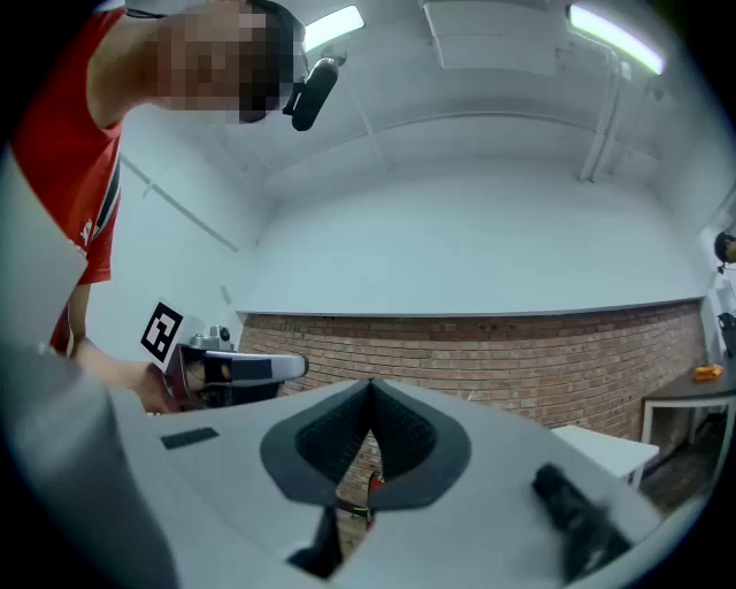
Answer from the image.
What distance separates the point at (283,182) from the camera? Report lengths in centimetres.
202.3 centimetres.
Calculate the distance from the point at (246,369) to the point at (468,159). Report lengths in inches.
The distance is about 92.0 inches.
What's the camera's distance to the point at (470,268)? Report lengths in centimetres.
That's 101.5 centimetres.
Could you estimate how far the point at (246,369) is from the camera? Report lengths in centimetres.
The point at (246,369) sits about 13.2 centimetres away.
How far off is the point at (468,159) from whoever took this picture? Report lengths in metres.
I'd say 1.438 metres.
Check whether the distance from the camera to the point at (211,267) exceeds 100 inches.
no
